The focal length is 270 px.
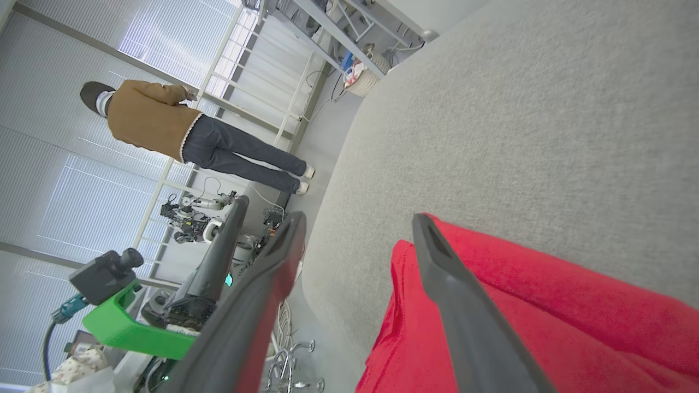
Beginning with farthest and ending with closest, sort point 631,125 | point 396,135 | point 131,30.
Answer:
point 131,30, point 396,135, point 631,125

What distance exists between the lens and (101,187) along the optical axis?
2.26 metres

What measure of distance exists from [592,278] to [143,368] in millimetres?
320

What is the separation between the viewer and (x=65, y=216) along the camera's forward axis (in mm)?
2166

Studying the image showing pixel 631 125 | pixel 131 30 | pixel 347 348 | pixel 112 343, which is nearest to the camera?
pixel 631 125

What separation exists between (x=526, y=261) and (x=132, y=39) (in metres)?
3.46

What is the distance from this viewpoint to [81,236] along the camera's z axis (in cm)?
226.4

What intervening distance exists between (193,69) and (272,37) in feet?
2.93

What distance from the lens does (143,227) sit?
2.41 meters

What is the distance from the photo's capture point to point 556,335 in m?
0.13

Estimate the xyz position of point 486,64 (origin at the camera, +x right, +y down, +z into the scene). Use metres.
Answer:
(0.141, -0.134, 0.270)

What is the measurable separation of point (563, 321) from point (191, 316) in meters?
0.25

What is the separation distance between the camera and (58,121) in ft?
6.94

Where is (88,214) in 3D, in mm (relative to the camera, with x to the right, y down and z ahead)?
(-2264, 161, 2253)

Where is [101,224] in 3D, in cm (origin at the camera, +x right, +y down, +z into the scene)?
(-217.8, 25.6, 229.9)

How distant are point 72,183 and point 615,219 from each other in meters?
3.20

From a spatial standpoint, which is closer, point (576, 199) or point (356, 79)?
point (576, 199)

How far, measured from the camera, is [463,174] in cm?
24.2

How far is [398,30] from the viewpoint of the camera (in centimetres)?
153.5

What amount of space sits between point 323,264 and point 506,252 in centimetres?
35.1

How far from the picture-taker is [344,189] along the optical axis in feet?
1.60

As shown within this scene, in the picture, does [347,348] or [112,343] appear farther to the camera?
[347,348]

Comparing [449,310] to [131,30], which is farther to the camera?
[131,30]
